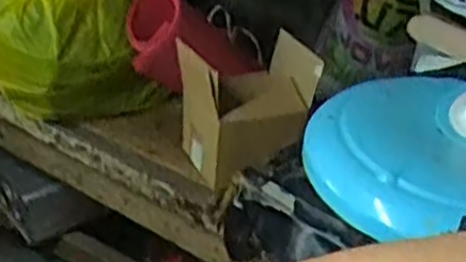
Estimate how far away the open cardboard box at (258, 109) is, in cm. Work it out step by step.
Edge pixels: (283, 29), (213, 190)
Actual size ≈ 23.8 cm
Size in the image = √((283 - 213)² + (190 - 29)²) = 176 px
Focal length ≈ 770 px
Distance from the camera = focal length · actual size / size in the image = 770 · 23.8 / 176 = 104.1 cm
